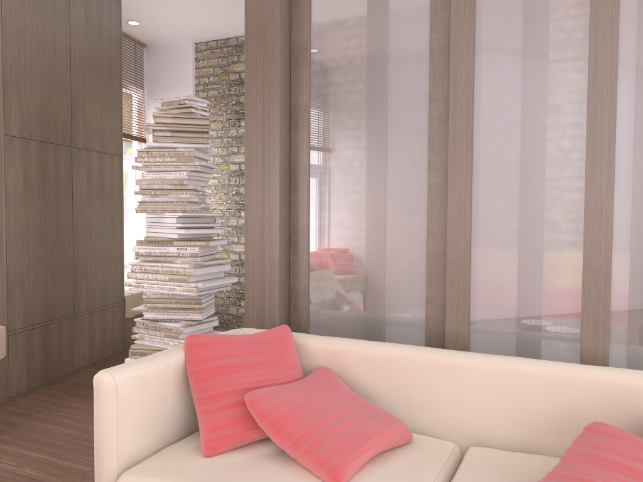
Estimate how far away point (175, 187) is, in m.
3.836
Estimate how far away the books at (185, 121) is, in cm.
382.0
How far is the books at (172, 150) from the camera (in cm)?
383.3
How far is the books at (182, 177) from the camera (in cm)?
385.3
